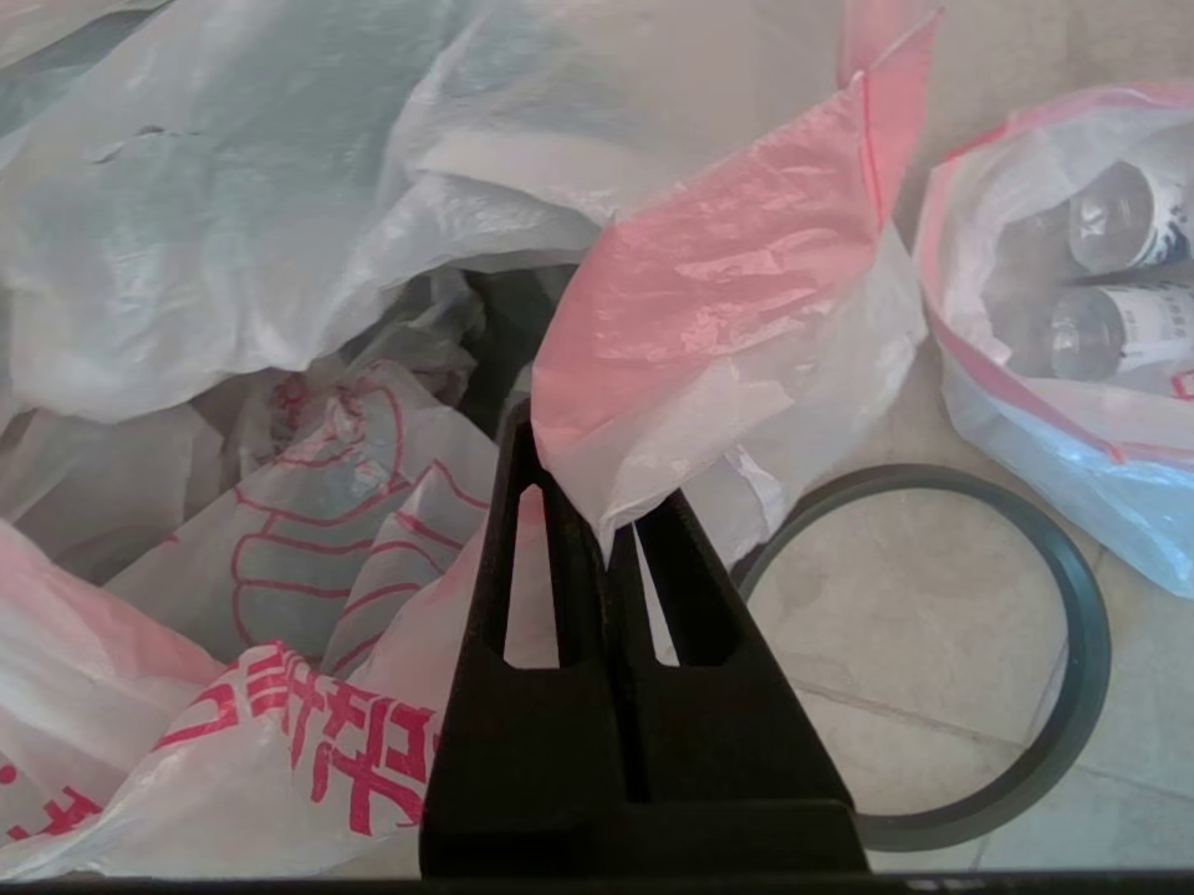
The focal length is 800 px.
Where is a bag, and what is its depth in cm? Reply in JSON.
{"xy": [1159, 451], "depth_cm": 34.6}
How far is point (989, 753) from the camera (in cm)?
53.3
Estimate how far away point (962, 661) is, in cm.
52.5
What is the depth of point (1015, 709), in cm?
52.9
